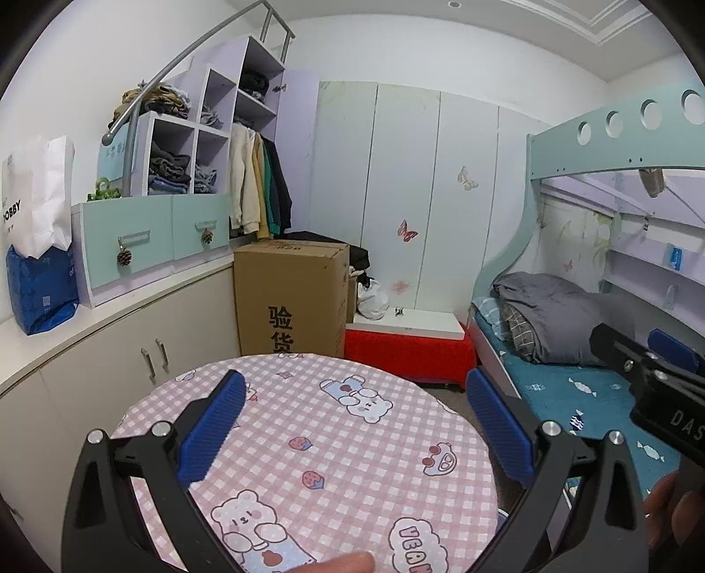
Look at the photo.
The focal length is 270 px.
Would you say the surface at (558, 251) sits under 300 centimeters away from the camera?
Yes.
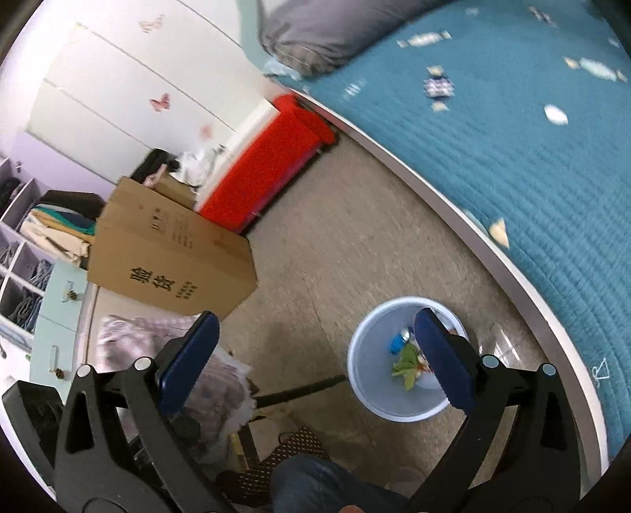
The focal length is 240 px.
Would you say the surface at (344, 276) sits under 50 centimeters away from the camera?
No.
